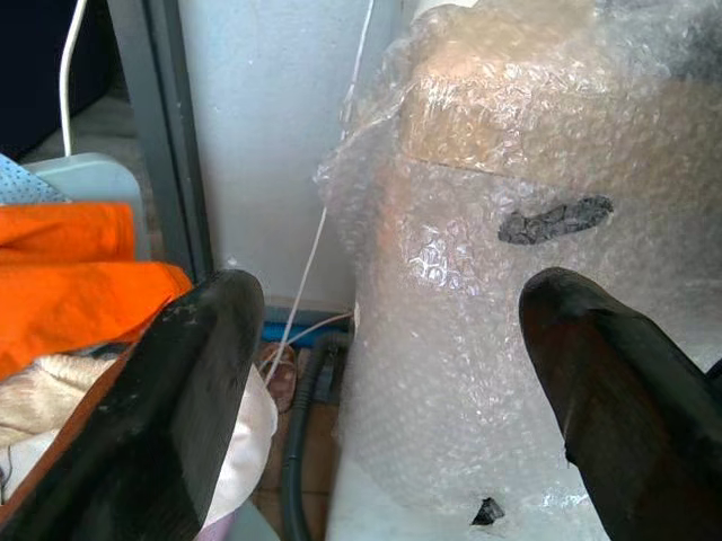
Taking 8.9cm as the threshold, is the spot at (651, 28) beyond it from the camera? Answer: yes
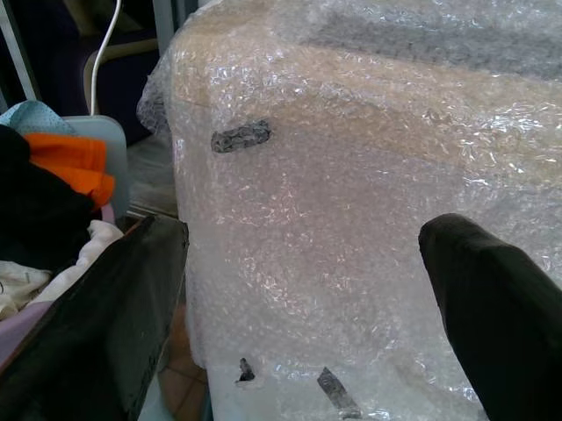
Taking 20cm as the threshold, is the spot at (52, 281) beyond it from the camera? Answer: yes
